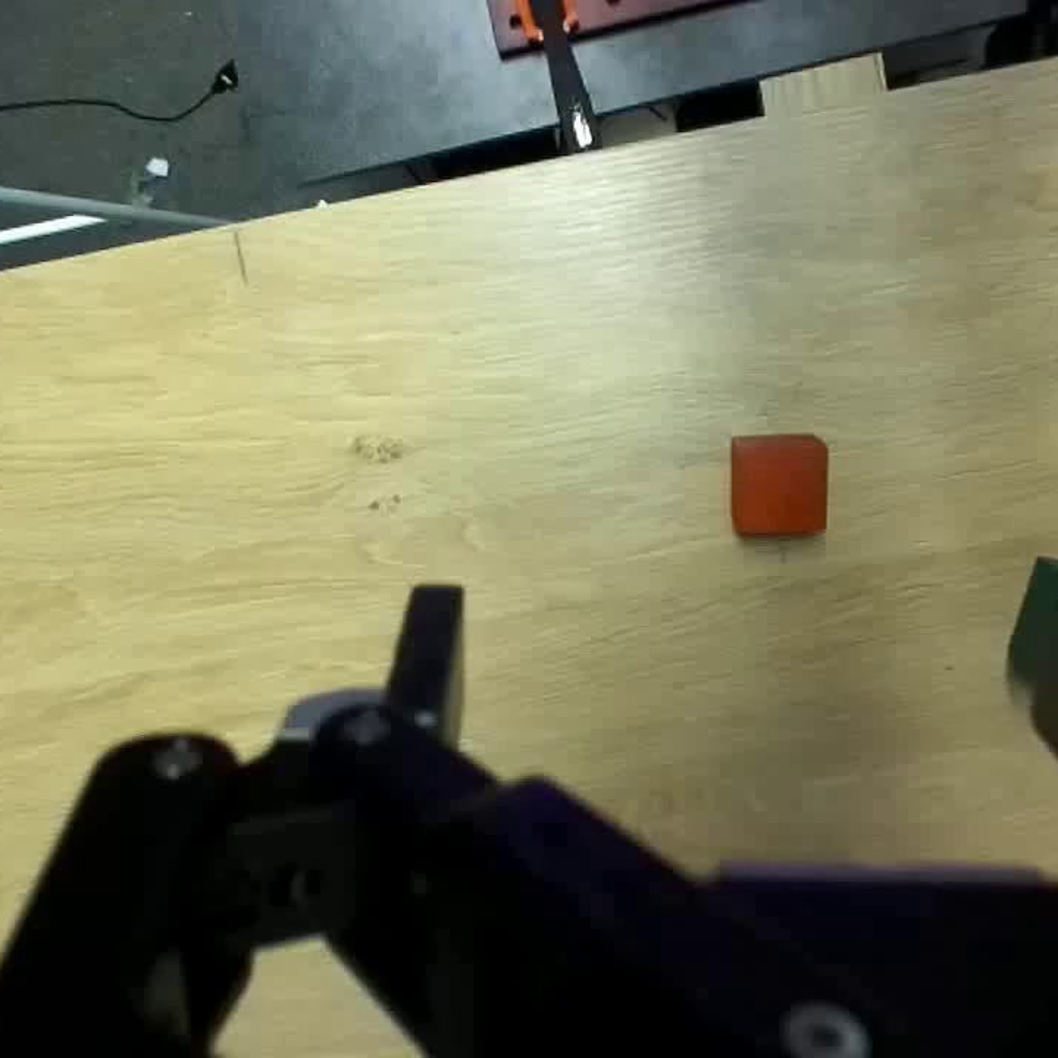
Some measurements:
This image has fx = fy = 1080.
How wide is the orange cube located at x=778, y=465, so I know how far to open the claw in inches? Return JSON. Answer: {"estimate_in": 1.7}
